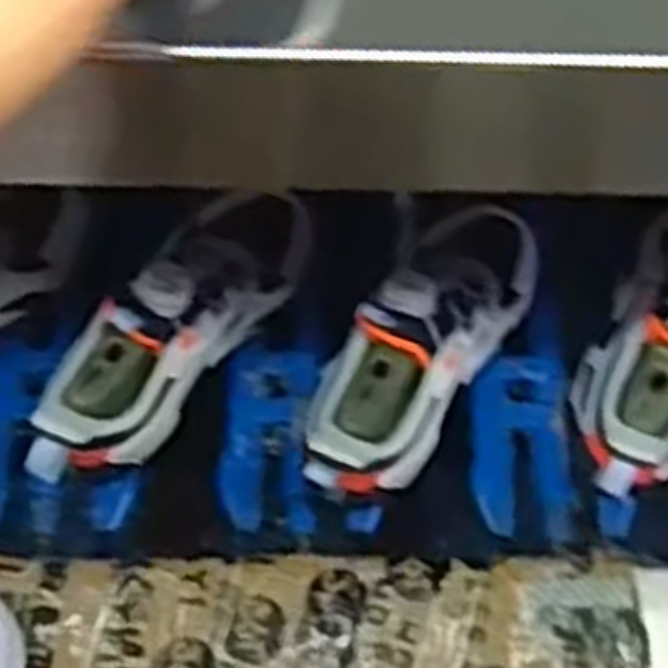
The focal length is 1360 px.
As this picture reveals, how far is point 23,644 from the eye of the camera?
2.291ft

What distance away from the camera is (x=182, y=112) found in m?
0.79

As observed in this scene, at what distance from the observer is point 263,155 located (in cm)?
80.2

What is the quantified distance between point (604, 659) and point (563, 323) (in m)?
0.20

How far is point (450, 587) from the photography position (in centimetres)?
71.2

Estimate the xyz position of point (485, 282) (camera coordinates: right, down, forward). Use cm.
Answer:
(8.7, -3.0, 77.5)

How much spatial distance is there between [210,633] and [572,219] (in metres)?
0.32

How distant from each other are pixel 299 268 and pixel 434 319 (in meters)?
0.11

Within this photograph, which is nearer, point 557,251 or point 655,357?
point 655,357

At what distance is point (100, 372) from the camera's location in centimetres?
71.0

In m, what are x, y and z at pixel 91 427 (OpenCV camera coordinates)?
(-0.122, 0.046, 0.706)

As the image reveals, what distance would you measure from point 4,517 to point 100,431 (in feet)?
0.31

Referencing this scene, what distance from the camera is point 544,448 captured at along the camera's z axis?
76.7 centimetres

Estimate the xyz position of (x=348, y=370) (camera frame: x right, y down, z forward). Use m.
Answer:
(0.008, 0.019, 0.720)

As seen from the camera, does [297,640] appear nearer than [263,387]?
Yes

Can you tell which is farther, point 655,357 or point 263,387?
point 263,387

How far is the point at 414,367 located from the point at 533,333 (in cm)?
11.3

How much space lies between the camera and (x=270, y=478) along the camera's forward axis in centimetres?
78.3

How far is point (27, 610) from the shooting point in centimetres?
71.1

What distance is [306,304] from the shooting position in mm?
805

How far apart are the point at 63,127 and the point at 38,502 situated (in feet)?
0.68
